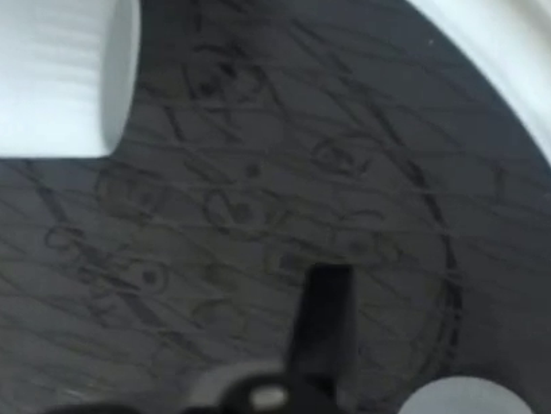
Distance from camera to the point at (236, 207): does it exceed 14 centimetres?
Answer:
yep
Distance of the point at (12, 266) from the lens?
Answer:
24.3 centimetres
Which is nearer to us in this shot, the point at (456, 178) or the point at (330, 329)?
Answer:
the point at (330, 329)
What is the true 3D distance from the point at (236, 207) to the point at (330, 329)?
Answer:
9.1 centimetres
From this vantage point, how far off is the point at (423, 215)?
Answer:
21.1 centimetres
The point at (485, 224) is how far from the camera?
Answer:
20.7 centimetres
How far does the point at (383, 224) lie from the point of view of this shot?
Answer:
21.4 centimetres
